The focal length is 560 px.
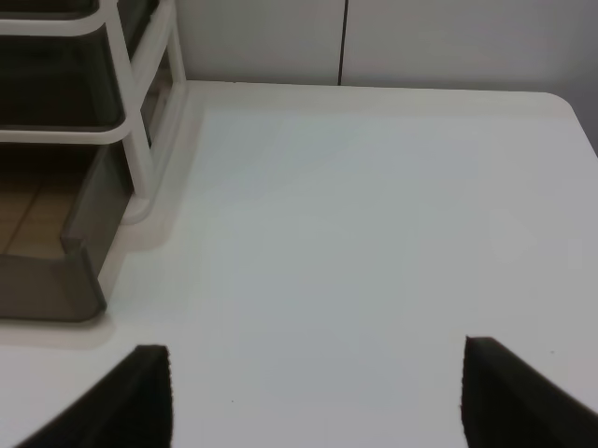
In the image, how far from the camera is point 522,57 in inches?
25.75

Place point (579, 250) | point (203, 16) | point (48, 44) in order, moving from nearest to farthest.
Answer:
point (48, 44)
point (579, 250)
point (203, 16)

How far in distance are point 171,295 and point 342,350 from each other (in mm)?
143

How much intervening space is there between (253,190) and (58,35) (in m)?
0.217

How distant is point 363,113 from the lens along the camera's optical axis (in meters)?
0.627

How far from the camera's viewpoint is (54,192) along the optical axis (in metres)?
0.514

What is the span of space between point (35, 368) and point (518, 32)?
0.582 metres

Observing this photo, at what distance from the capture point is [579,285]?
0.460 meters

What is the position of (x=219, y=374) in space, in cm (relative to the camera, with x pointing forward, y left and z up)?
(40.3, 5.5, -10.5)

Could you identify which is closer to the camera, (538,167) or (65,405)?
(65,405)

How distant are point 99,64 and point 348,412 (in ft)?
0.983

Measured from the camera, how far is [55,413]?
97 millimetres

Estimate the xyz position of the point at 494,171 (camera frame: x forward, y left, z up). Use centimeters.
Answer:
(55.8, -19.5, 5.6)

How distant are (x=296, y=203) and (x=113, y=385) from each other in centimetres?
42.3

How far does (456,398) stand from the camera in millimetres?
390

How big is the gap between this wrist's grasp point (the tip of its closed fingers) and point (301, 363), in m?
0.297

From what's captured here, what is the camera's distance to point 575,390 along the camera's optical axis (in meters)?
0.097

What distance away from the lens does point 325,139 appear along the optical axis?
0.594 metres

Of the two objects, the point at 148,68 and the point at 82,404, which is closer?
the point at 82,404

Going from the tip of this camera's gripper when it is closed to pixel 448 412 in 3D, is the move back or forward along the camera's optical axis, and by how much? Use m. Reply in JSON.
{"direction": "forward", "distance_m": 0.264}

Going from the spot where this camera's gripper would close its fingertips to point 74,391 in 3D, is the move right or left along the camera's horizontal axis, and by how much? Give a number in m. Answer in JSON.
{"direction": "left", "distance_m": 0.045}

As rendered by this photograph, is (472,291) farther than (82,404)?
Yes

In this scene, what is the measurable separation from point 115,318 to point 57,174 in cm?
17.5

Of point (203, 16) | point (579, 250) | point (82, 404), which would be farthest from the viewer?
point (203, 16)

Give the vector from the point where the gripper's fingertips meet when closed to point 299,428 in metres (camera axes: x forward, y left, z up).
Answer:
(0.255, 0.003, -0.103)

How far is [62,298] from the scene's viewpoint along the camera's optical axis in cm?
40.0

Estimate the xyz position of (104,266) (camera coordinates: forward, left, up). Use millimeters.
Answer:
(472, 161, -32)
